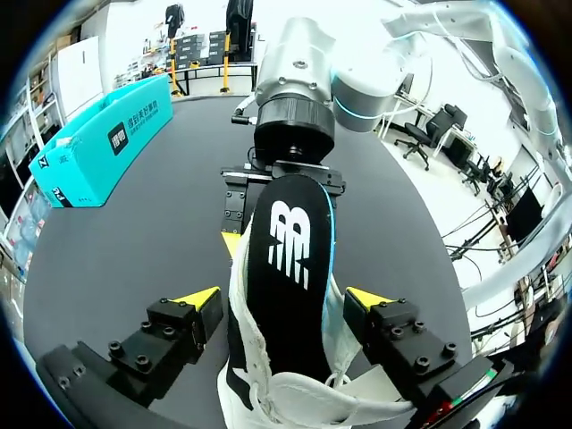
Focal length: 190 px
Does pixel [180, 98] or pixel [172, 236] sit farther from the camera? pixel [180, 98]
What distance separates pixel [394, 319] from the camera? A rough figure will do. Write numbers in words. six centimetres
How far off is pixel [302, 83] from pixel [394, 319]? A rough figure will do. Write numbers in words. twenty-two centimetres
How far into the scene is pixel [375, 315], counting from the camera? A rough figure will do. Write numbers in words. seven centimetres
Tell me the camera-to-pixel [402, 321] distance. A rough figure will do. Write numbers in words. six centimetres
